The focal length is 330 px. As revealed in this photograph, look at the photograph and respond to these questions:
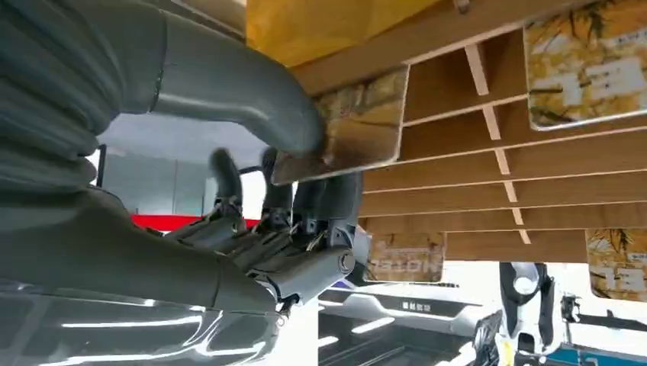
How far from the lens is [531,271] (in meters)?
1.62

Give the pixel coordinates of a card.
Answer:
[358, 126]
